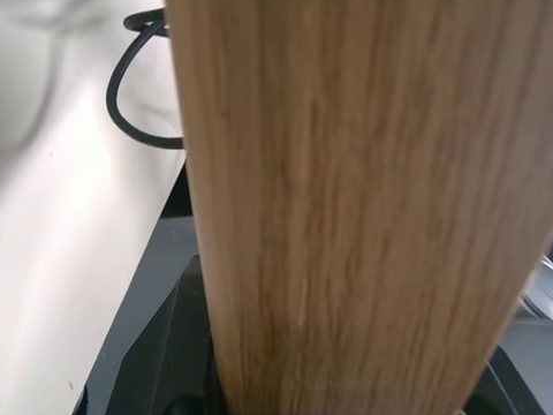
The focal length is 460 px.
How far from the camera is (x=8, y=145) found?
177 millimetres

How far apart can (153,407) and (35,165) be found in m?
0.17

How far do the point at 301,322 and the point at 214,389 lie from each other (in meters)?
0.02

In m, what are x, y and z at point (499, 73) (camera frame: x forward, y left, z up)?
(0.036, -0.017, 0.011)

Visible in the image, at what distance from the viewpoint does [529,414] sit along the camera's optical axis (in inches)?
2.30

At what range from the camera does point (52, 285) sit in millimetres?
197

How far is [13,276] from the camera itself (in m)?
0.17

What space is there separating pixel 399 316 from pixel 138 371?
0.04m

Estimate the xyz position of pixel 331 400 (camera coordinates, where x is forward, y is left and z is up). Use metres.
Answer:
(0.055, -0.007, -0.023)

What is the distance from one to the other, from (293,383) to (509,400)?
0.093ft

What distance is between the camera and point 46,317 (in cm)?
19.3

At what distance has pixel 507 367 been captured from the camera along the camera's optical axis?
63 mm

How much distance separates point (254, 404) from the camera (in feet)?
0.18

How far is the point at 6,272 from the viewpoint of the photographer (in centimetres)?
17.1

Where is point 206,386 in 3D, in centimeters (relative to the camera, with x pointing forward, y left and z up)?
(5.6, 0.9, -2.3)

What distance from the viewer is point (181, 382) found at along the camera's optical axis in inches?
2.22

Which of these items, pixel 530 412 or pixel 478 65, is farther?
pixel 530 412
